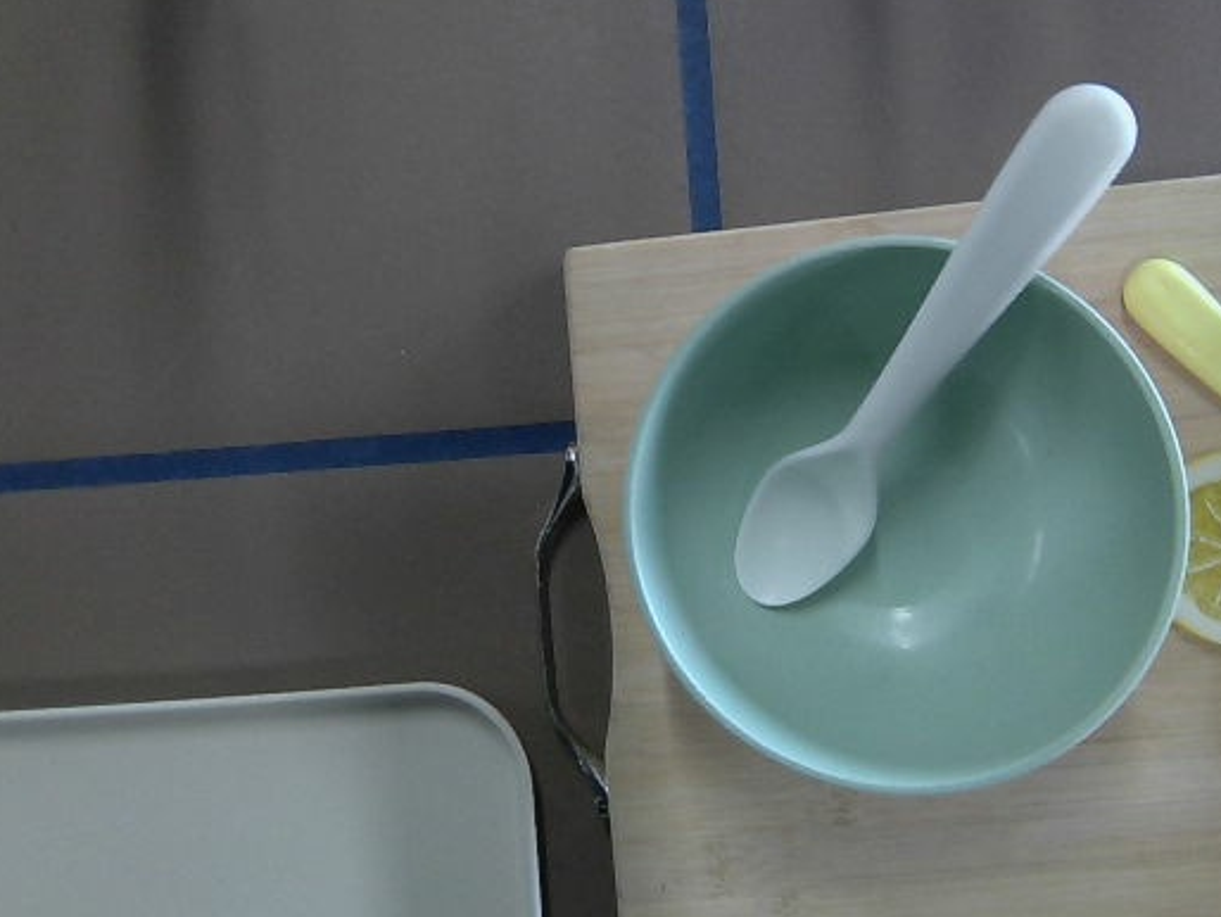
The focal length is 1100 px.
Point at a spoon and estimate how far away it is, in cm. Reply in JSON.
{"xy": [806, 523], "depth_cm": 30.8}
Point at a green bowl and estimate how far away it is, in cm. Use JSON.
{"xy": [1003, 611], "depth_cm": 30.1}
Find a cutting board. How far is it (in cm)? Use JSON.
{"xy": [1134, 863], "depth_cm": 32.9}
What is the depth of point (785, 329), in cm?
29.5
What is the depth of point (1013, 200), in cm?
25.5
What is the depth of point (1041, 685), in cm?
27.8
